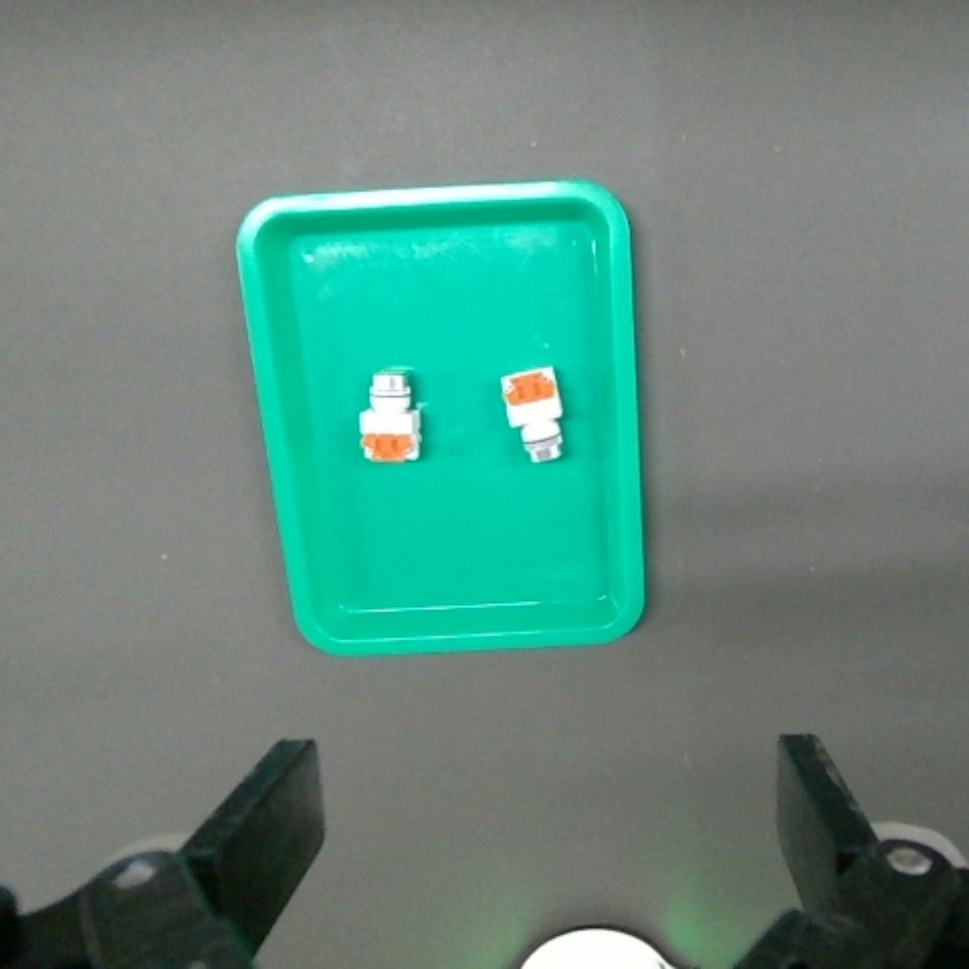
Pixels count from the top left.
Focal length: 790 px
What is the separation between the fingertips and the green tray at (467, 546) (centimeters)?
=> The Euclidean distance from the gripper fingertips to the green tray at (467, 546) is 44.9 cm.
